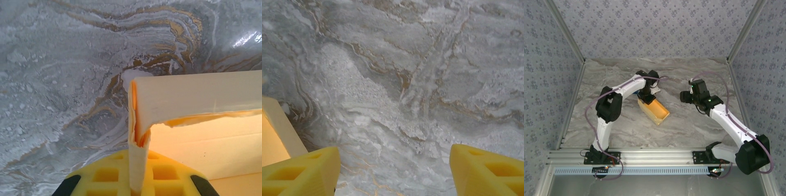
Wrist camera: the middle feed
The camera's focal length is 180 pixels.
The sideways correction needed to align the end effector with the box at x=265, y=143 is 18.7 cm to the left.
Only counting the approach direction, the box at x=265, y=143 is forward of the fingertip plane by 13.1 cm.
